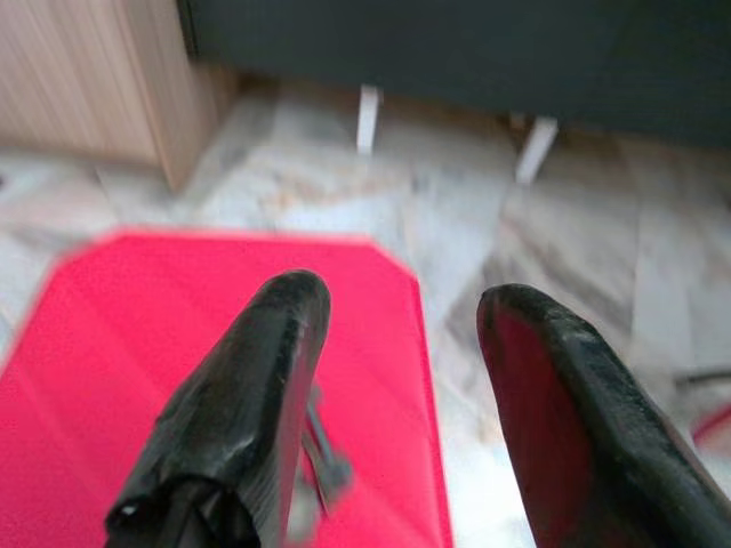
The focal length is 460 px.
- Is the gap between the camera and pixel (555, 353) smaller than 0.04 m? Yes or no?
- No.
- Give me the depth of pixel (458, 352). Answer in a sentence.
- The camera is 0.830 m from pixel (458, 352).
- depth from camera for pixel (43, 314)
Tell me briefly.
- Approximately 0.307 m.
- Calculate the distance from pixel (680, 384) to pixel (80, 230). Tell me briefly.
- About 1.163 m apart.
